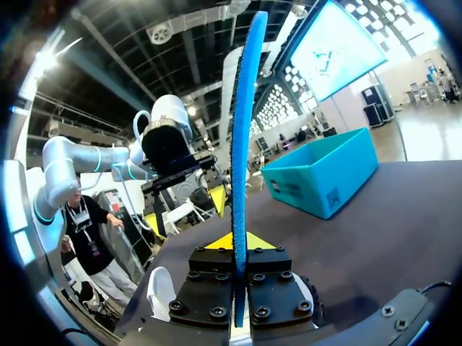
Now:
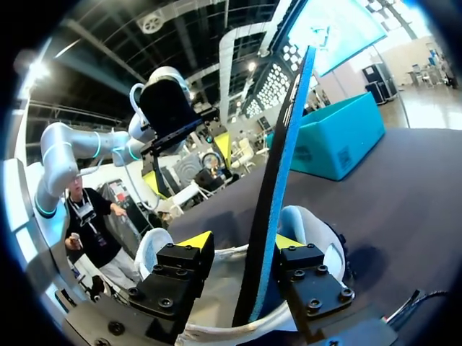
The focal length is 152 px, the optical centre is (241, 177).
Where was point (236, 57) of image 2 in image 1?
[239, 75]
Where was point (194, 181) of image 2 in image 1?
[189, 199]
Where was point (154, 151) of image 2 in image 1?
[154, 191]
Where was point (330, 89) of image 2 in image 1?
[328, 113]
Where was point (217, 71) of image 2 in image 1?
[220, 88]
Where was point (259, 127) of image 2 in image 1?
[257, 147]
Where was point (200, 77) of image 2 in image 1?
[202, 93]
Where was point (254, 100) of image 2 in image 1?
[254, 120]
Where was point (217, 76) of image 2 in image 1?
[219, 94]
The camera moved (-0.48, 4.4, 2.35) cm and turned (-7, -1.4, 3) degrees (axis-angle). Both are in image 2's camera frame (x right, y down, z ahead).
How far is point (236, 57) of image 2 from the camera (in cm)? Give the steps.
Same point in image 1: (239, 75)
Lens distortion: too large to triangulate
Estimated depth ≈ 522.8 cm
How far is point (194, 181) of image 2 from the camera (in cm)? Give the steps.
Same point in image 1: (189, 199)
Lens distortion: small
Corrected for the turn = (189, 199) rotated by (7, 1.4, -3) degrees = (194, 183)
Disparity in y = 183 - 181 = 2 px, too small to triangulate
Estimated depth ≈ 269.9 cm
